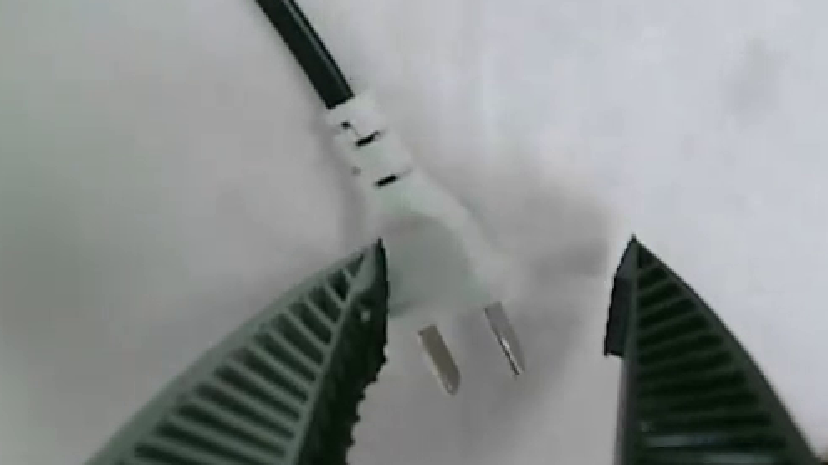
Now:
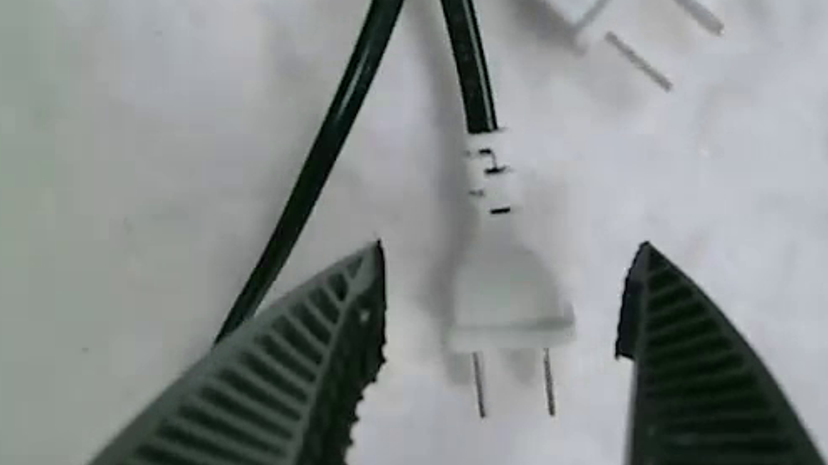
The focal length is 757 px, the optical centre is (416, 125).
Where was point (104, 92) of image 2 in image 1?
out of view
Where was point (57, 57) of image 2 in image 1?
out of view
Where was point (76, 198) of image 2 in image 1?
out of view
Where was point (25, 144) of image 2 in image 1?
out of view
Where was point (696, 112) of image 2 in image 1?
out of view
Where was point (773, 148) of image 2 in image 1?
out of view
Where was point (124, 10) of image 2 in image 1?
out of view
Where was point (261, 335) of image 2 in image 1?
on the gripper
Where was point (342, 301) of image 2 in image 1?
on the gripper
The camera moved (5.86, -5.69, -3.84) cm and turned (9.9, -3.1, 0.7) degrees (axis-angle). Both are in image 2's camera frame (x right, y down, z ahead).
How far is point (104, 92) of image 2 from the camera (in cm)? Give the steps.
In image 1: out of view, so can't triangulate
Estimated depth ≈ 15.3 cm
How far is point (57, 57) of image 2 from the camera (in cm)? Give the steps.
In image 1: out of view, so can't triangulate
Estimated depth ≈ 15.3 cm
